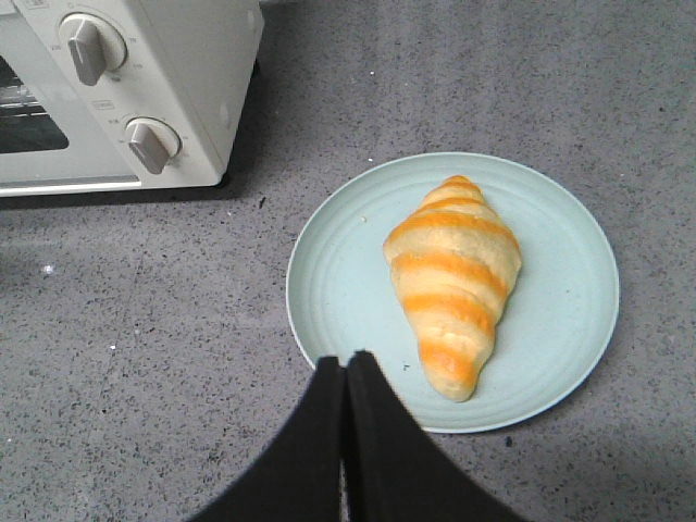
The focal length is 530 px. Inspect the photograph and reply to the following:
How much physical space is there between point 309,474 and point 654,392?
284 millimetres

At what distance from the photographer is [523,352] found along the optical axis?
314 mm

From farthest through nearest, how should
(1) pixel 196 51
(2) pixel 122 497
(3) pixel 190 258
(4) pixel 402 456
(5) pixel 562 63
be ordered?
(5) pixel 562 63, (3) pixel 190 258, (1) pixel 196 51, (2) pixel 122 497, (4) pixel 402 456

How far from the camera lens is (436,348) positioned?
298 mm

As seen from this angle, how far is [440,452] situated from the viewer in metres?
0.077

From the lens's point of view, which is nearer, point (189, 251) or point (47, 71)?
point (47, 71)

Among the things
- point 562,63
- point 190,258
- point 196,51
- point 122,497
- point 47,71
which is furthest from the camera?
point 562,63

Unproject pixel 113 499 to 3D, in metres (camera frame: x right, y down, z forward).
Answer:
(-0.136, 0.143, 0.307)

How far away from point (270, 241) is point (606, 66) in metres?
0.313

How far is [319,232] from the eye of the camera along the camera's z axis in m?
0.371

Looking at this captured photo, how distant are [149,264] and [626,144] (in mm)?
366

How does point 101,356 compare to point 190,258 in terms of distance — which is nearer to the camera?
point 101,356

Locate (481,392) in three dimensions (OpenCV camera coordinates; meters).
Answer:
(0.074, 0.081, 0.305)

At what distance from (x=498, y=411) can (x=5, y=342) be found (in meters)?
0.340

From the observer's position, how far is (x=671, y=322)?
0.314 meters

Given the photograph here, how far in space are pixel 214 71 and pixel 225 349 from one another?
0.658ft

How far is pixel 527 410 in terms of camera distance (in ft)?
0.915

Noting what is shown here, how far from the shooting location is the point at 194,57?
1.178 feet

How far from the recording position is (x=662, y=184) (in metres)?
0.370

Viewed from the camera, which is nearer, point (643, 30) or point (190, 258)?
point (190, 258)

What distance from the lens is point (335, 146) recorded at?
17.56 inches

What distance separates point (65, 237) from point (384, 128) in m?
0.274

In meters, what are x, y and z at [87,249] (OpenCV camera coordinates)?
(-0.208, 0.000, 0.422)
